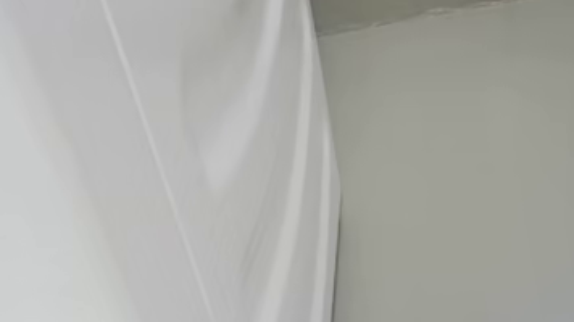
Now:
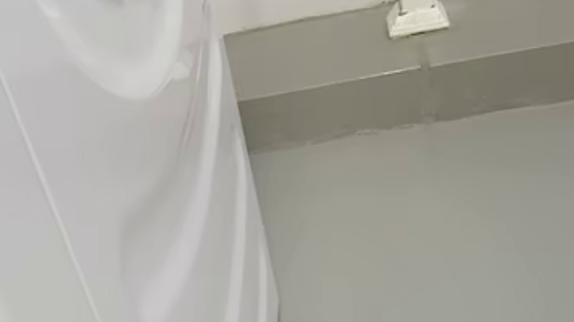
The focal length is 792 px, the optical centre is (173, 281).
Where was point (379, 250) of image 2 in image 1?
[451, 137]
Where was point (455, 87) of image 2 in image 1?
out of view
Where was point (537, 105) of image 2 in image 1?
out of view
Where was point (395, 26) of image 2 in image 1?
out of view
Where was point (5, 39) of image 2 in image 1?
out of view
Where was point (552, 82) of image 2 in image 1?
out of view
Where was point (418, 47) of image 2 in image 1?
out of view
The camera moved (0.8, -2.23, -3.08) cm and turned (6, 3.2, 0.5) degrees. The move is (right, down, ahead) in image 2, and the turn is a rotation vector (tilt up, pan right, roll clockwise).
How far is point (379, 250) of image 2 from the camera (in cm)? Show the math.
Match in image 1: (451, 137)
Lens distortion: small
Corrected for the turn = (451, 137) rotated by (-6, -3.2, -0.5) degrees = (398, 221)
Parallax in y = 221 - 250 = -29 px
Pixels from centre = 221 - 281 = -60 px
Depth = (focal length * move down - pixels from centre * move ahead) / parallax = (792 * (-2.23) - (-60) * (-3.08)) / (-29) = (-1766.16 - 184.8) / (-29) = -1950.96 / (-29) = 67.3 cm
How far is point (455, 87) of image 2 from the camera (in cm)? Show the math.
Match in image 1: out of view, so can't triangulate
Depth by eye ~ 79.4 cm
